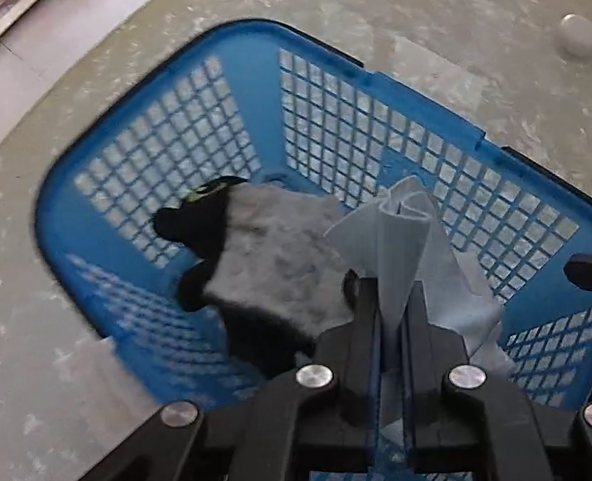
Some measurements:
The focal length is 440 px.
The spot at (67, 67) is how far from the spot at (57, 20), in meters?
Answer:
0.292
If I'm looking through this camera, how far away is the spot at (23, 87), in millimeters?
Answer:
1057
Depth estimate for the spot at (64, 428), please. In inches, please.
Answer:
11.3
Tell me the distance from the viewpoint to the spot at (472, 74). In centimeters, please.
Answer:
37.3
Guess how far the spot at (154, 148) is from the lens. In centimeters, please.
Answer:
25.2
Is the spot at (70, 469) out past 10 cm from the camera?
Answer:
Yes
